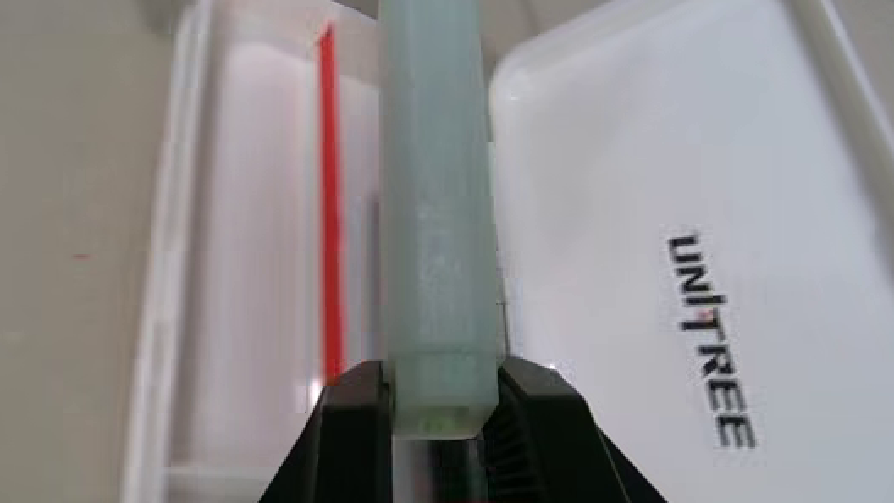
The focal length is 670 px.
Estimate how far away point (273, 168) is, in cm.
17.8
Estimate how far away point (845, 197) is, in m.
0.143
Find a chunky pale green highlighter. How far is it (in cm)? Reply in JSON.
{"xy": [437, 214], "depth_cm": 9.0}
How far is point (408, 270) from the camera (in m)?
0.088
